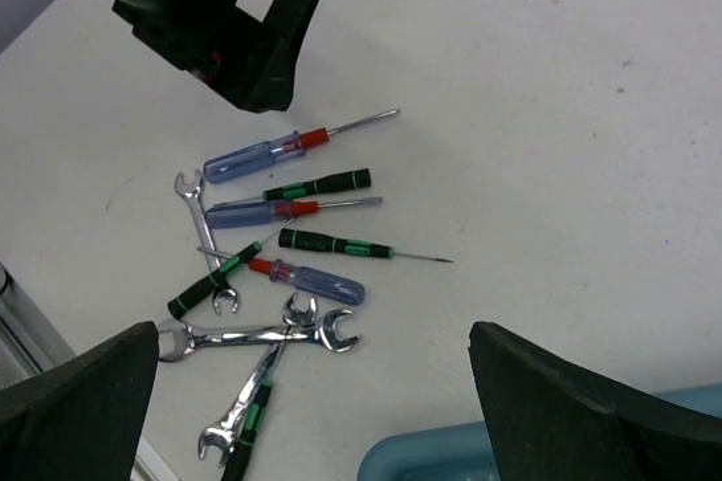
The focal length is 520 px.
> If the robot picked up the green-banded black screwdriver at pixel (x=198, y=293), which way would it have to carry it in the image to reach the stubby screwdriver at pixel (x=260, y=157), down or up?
up
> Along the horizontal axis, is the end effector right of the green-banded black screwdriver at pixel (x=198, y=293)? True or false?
true
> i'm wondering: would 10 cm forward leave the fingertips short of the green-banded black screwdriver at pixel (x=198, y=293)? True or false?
true
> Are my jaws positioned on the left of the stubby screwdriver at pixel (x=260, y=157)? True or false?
false
